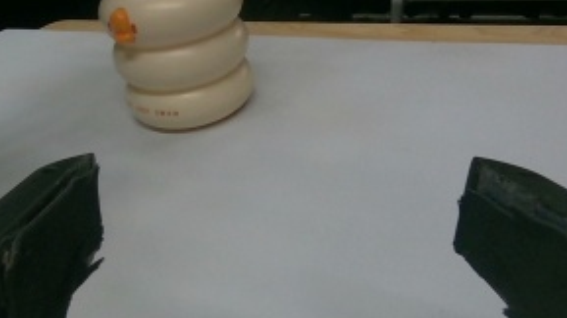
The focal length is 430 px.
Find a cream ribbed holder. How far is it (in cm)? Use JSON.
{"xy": [175, 30], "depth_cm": 27.1}
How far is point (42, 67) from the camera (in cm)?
48.3
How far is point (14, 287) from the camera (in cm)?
6.3
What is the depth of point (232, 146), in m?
0.29
